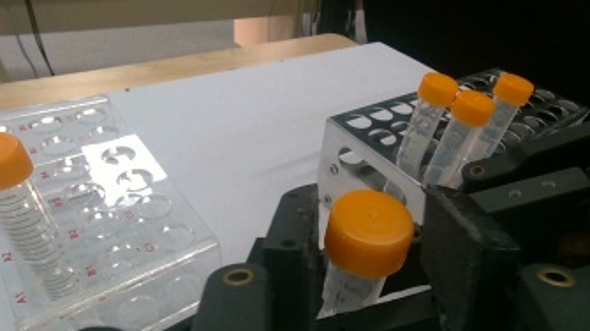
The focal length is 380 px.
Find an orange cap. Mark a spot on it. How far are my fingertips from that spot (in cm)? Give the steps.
Where the fingertips would meet: pixel (367, 232), depth ~ 11.2 cm
Orange cap: pixel (370, 224), depth ~ 9.7 cm
Forward = object depth - fingertip depth = 9.7 - 11.2 = -1.5 cm
Right of the fingertips ~ -0.1 cm
Down from the fingertips ~ -0.3 cm
Total distance = sqrt(forward**2 + right**2 + down**2) = sqrt((-1.5)**2 + (-0.1)**2 + (-0.3)**2) = 1.5 cm
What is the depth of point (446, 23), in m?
1.157
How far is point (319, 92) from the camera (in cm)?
45.5
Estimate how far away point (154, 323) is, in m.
0.181
